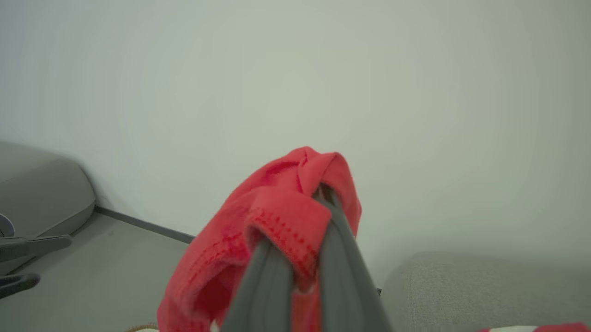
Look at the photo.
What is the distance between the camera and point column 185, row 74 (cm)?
54.2 centimeters
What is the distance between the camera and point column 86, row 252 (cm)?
81.6 centimeters
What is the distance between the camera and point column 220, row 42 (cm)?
46.8 centimeters
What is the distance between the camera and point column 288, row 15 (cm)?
39.4 centimeters
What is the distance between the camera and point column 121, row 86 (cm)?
64.5 centimeters
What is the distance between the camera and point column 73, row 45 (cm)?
64.3 centimeters
